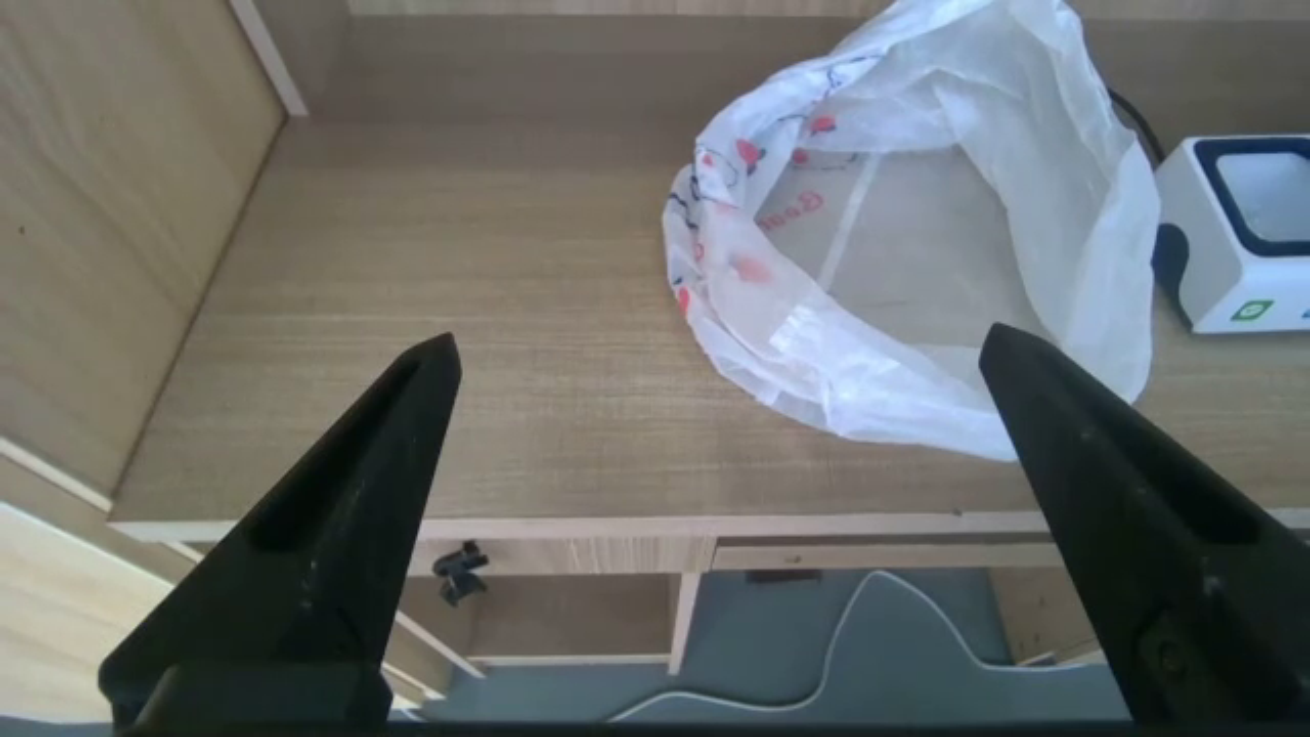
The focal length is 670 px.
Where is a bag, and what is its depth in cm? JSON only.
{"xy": [899, 226], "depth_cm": 44.9}
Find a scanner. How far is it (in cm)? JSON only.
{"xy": [1239, 205], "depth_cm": 39.3}
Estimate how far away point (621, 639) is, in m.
0.835
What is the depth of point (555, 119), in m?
0.494
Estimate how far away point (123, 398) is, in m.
0.340
